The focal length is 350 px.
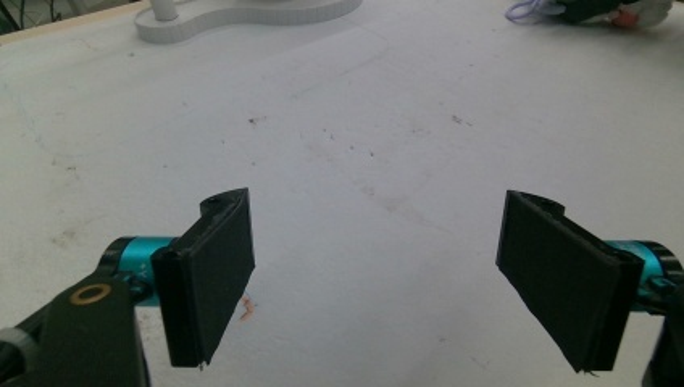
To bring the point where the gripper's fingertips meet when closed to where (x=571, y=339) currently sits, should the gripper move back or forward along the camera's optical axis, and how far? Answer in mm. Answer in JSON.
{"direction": "back", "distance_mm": 39}

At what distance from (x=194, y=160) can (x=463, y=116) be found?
0.191 m

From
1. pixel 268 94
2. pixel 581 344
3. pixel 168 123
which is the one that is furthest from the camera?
pixel 268 94

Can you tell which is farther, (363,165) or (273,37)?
(273,37)

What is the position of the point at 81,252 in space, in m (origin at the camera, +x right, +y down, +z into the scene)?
(-0.132, 0.030, 0.175)

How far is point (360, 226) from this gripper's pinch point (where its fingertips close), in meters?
0.078

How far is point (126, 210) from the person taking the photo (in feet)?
0.638

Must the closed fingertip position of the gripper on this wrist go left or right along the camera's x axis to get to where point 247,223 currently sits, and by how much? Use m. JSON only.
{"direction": "left", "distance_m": 0.036}

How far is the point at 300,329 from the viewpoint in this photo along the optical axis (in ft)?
0.500

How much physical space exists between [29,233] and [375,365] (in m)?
0.189

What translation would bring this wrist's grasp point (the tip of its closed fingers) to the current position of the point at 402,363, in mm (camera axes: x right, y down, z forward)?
(15, 63, 31)

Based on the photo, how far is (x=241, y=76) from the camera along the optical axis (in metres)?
0.291

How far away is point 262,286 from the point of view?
6.53 inches

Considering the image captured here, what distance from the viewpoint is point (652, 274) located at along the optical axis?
0.235 feet

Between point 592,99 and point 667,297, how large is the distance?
0.887 feet

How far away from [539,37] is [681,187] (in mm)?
207

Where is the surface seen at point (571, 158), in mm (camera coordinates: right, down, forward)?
(153, -23, 231)

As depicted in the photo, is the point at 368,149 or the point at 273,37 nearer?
the point at 368,149

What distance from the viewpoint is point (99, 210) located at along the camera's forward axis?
0.194 metres

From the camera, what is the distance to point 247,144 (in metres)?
0.234

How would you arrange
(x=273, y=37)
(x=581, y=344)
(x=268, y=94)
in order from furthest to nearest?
(x=273, y=37), (x=268, y=94), (x=581, y=344)

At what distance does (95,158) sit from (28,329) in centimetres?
19.5

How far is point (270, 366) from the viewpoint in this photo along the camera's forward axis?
5.60 inches

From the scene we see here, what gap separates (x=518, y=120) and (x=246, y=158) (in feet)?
0.650

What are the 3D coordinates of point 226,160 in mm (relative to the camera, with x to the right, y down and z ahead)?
(-74, -21, 223)

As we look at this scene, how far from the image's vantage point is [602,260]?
0.067 meters

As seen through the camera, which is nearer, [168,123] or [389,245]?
[389,245]
